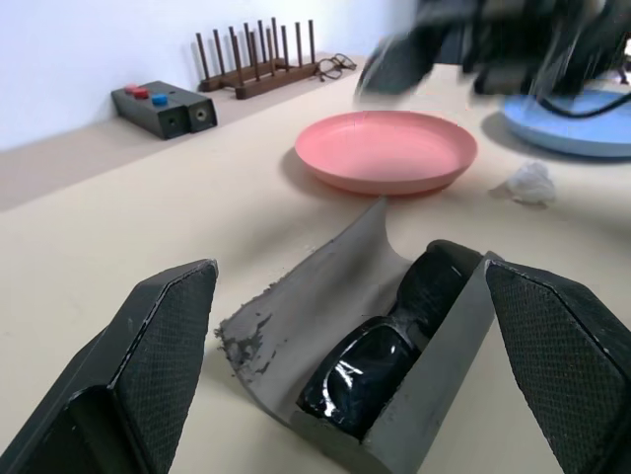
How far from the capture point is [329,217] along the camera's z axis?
333mm

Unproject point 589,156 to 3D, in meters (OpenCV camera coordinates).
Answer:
(0.288, -0.091, 0.406)

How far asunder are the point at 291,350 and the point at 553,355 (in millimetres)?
159

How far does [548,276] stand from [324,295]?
0.167 m

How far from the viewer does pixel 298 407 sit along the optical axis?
0.560 feet

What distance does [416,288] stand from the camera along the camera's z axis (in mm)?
220

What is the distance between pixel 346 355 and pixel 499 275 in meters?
0.104

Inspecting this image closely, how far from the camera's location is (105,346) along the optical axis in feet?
0.207

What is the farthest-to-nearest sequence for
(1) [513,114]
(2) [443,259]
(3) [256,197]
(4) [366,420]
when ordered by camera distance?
1. (1) [513,114]
2. (3) [256,197]
3. (2) [443,259]
4. (4) [366,420]

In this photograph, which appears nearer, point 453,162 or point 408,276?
point 408,276

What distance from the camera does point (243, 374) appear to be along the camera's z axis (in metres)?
0.199

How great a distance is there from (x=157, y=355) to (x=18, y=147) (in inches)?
24.00

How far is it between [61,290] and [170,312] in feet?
0.815

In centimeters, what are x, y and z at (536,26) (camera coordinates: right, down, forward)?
(10.1, -10.0, 17.6)

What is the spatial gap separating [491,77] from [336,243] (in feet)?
0.426

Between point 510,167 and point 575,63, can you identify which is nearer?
point 575,63

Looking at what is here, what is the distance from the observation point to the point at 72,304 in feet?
0.847

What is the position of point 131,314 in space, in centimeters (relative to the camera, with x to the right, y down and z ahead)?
(-3.3, 1.3, 6.9)

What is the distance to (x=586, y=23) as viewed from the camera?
17.0cm

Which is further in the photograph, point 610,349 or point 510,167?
point 510,167

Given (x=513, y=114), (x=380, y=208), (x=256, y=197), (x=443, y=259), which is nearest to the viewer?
(x=443, y=259)

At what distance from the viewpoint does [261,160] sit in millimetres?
439

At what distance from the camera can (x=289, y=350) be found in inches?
8.48
